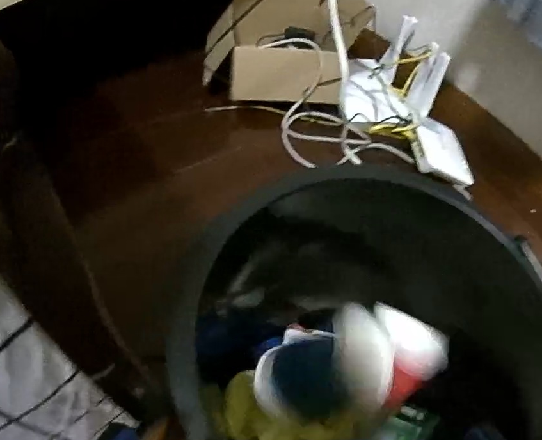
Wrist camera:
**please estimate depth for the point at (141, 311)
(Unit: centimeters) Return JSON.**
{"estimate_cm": 43.0}

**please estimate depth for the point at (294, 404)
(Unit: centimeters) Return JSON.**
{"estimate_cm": 25.9}

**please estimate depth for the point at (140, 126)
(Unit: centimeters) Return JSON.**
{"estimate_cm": 64.4}

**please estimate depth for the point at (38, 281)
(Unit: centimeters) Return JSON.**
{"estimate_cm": 34.7}

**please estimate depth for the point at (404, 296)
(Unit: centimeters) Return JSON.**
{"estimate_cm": 32.7}

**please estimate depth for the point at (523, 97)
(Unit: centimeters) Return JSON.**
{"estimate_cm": 60.8}

